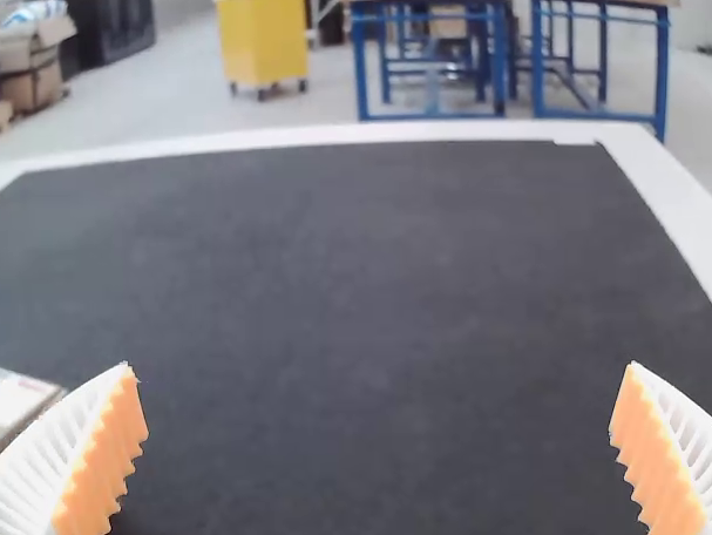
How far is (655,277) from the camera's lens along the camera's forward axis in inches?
21.12

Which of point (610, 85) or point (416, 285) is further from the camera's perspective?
point (610, 85)

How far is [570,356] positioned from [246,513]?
255mm

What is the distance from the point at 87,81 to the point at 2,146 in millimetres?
2025

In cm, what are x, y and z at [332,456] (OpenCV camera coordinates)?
(-1.4, 11.4, 37.7)

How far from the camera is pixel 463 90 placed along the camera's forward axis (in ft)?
13.52

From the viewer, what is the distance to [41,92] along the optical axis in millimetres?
5076

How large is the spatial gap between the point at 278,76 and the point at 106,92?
1.98 meters

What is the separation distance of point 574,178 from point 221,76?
4.88 m

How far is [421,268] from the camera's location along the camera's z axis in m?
0.59

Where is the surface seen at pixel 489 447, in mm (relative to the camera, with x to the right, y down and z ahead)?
(80, 109, 372)

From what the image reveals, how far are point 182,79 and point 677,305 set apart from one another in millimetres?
5420

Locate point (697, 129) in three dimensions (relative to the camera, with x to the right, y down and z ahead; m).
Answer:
(2.171, -0.901, 3.510)

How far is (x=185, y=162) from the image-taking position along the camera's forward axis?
0.96 m

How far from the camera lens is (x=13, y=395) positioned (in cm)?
29.2

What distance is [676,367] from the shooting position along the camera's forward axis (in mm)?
415

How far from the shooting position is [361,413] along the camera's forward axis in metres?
0.41

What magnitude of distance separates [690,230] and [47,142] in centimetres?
441.9

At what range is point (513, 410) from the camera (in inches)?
15.75

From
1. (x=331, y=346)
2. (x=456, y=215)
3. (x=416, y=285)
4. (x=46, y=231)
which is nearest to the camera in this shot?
(x=331, y=346)

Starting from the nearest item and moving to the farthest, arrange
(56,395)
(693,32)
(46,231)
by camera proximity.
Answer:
(56,395)
(46,231)
(693,32)

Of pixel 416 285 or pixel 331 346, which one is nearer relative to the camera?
pixel 331 346

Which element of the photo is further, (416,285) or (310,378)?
(416,285)
